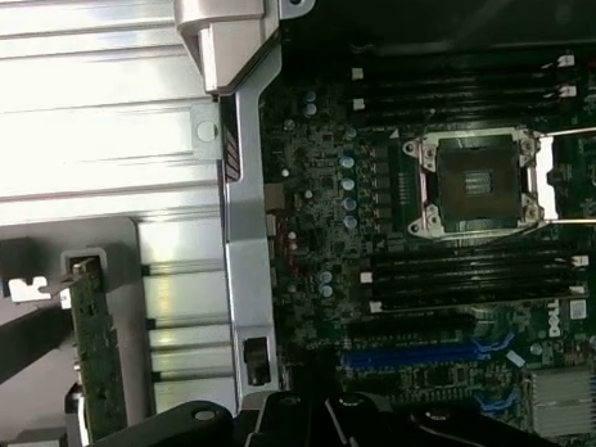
The spot at (50, 208) is farther from the camera than the spot at (247, 374) by 15.8 cm.
The spot at (168, 338) has a depth from the camera of 37.1 cm.
The spot at (402, 40) lies at roughly 32.9 cm from the camera.
From where the picture was taken, the spot at (357, 188) is about 35.2 cm away.
The depth at the spot at (105, 72) is 35.9 cm.
The actual distance between the spot at (379, 215) and the spot at (105, 72) is close to 22.1 cm.
The spot at (379, 215) sits 34.9 cm from the camera.
The distance of the spot at (357, 188) from the spot at (168, 338) is about 17.6 cm.
